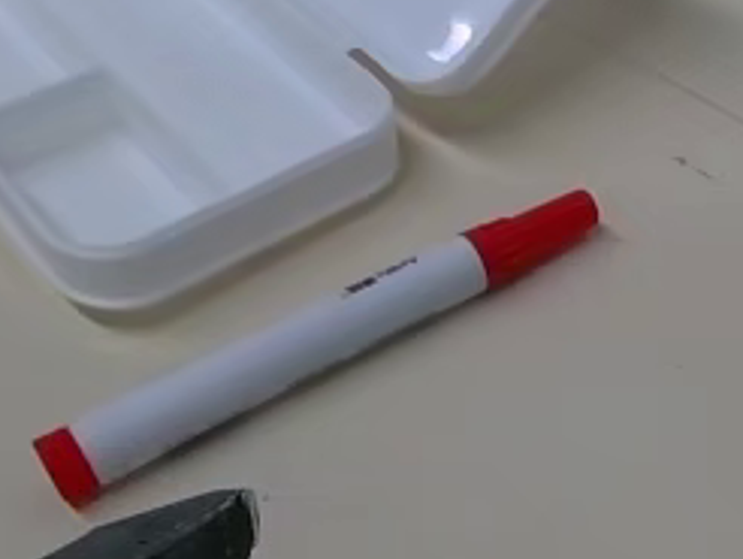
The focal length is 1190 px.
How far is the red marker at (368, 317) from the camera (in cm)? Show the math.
Physical span ≈ 13.4 cm
Opposite edges: (52, 476), (597, 204)
Apparent span = √((597 − 52)² + (476 − 204)²) = 609 px
Depth = focal length × physical span ÷ apparent span = 1190 × 13.4 ÷ 609 = 26.2 cm
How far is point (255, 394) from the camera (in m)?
0.248
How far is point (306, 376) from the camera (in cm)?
25.4
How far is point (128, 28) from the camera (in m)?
0.317
